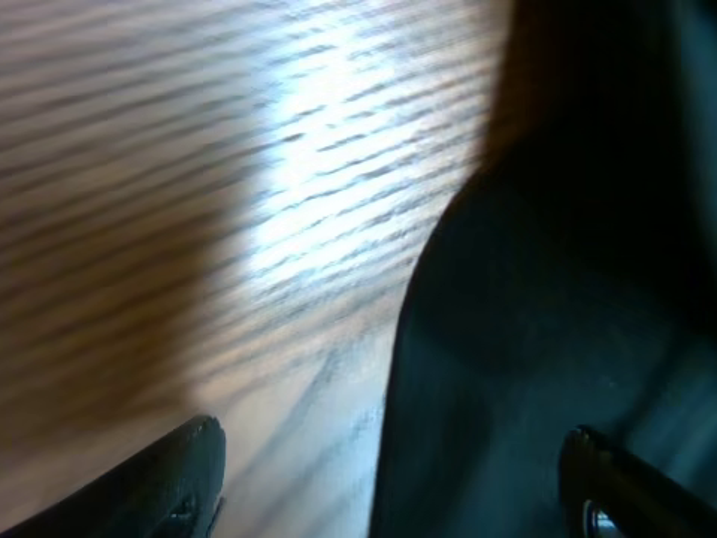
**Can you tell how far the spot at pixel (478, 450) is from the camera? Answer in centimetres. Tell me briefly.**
Roughly 13.0 centimetres.

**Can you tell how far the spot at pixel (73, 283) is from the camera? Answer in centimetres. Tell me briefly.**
Roughly 9.8 centimetres.

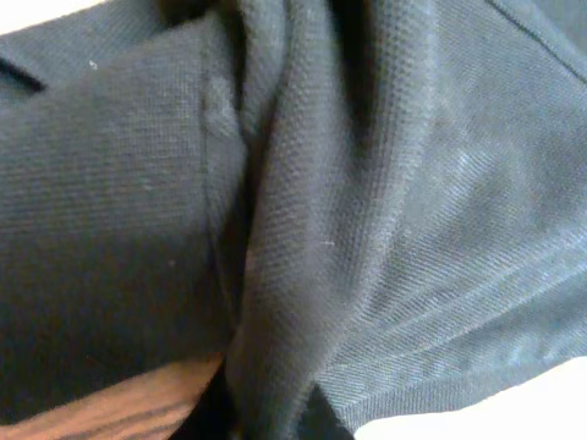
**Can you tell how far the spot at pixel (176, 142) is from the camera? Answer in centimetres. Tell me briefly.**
Roughly 6.4 centimetres.

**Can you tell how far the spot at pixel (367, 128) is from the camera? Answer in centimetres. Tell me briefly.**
Roughly 6.6 centimetres.

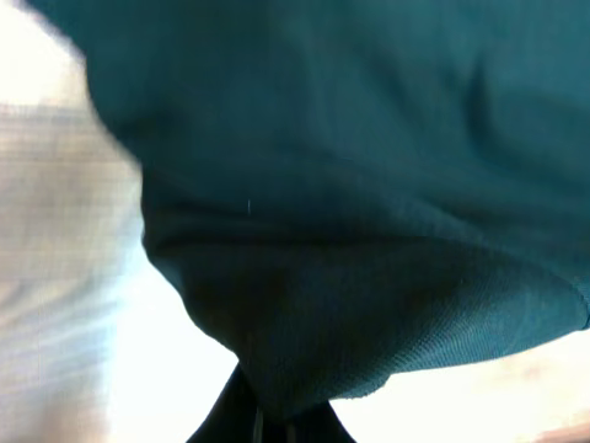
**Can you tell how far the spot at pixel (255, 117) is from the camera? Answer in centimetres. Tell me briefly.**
Roughly 19.8 centimetres.

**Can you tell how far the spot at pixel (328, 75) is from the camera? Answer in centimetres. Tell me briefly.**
Roughly 20.2 centimetres.

